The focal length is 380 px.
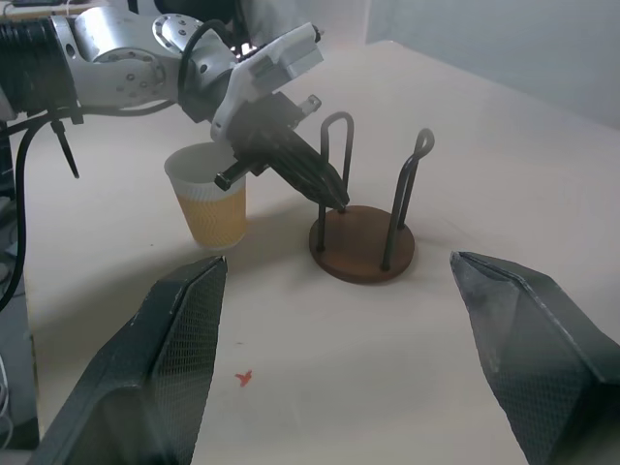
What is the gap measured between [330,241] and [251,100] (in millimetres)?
167

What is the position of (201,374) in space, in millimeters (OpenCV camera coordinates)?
(-22, 29, 80)

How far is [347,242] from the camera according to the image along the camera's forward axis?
1.275 feet

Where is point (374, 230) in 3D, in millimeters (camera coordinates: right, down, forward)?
(71, -4, 404)

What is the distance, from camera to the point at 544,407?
67 mm

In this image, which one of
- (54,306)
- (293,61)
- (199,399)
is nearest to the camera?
(199,399)

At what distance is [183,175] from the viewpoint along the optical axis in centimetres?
35.2

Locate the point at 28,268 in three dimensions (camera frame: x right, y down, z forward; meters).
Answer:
(-0.270, 0.034, 0.369)

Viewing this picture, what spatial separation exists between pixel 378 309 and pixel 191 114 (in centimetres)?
23.2

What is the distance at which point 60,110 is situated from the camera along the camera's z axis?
283 millimetres

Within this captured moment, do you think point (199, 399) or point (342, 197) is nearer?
point (199, 399)

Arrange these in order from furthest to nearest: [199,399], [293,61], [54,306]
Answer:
[54,306]
[293,61]
[199,399]

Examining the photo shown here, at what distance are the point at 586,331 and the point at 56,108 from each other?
0.336 meters

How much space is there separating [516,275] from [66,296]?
0.376m

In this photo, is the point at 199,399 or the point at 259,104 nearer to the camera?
the point at 199,399

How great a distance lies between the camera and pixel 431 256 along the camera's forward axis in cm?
38.4

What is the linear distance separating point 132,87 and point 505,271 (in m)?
0.303

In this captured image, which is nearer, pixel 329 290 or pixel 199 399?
pixel 199 399

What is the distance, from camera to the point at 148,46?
0.936 ft

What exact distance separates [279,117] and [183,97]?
0.087m

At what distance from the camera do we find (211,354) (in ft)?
0.288

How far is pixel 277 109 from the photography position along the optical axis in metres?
0.291

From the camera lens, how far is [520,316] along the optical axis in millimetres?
73
